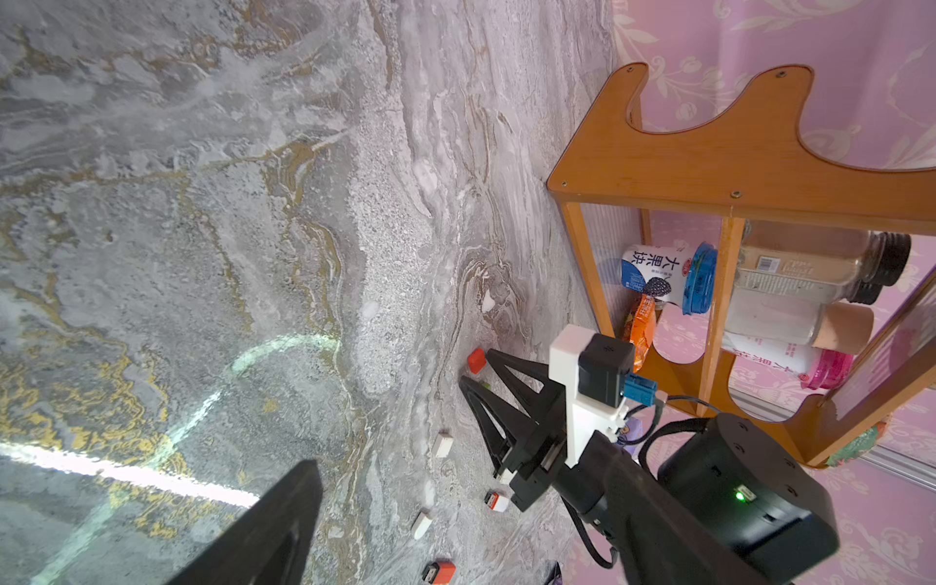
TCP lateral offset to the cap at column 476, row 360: Right: 11 millimetres.
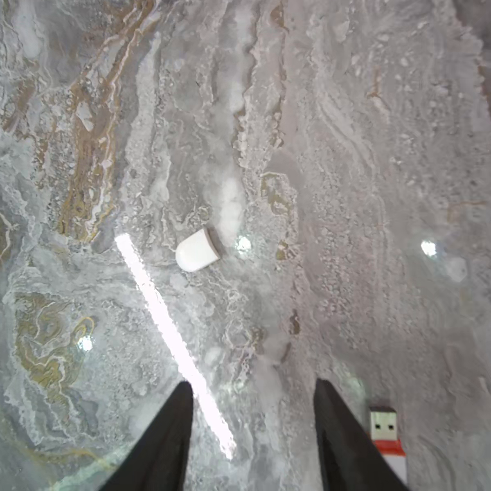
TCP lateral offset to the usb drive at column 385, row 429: Right: 62 millimetres.
